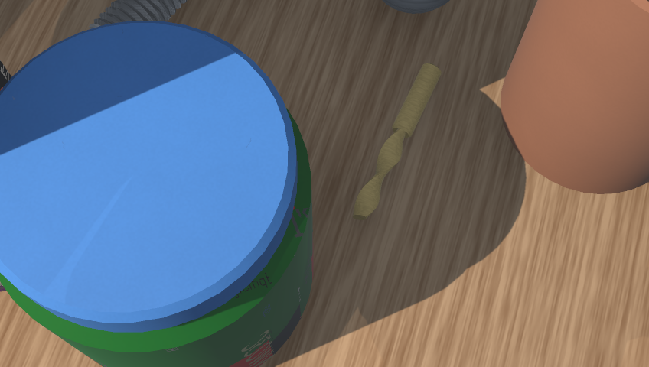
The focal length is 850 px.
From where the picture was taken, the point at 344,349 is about 29.3 centimetres away.
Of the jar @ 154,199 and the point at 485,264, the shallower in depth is the jar @ 154,199.
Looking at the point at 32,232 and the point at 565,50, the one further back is the point at 565,50.
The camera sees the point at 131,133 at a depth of 21.2 centimetres.
